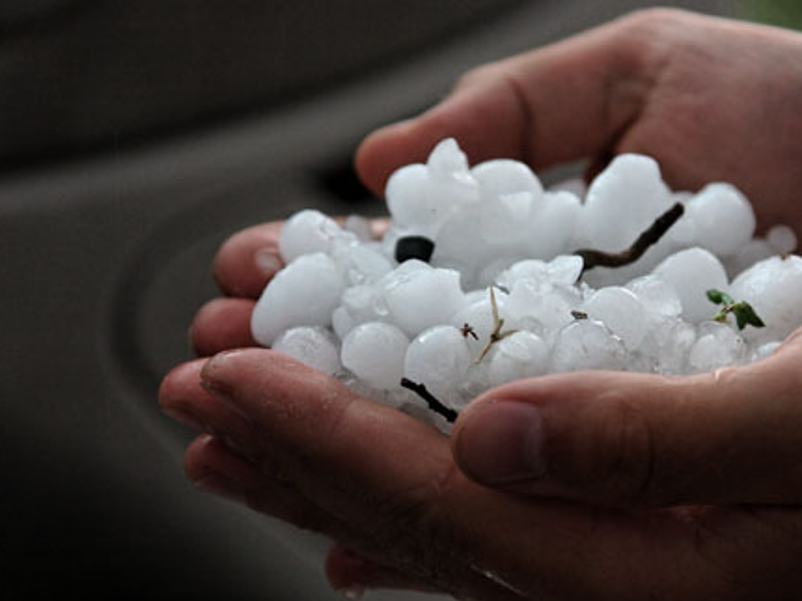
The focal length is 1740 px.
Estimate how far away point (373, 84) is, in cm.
45.3
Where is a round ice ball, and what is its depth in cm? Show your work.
Position in the image: (623, 200)
Edge pixels: (592, 245), (653, 159)
Apparent size = sqrt((653 - 592)^2 + (245 - 159)^2) = 105 px
Physical size ≈ 2.1 cm
Depth = focal length * physical size / apparent size = 1740 * 2.1 / 105 = 34.8 cm
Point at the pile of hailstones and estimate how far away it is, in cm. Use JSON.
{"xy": [543, 280], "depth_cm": 31.3}
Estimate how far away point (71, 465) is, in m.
0.464
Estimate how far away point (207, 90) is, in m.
0.437
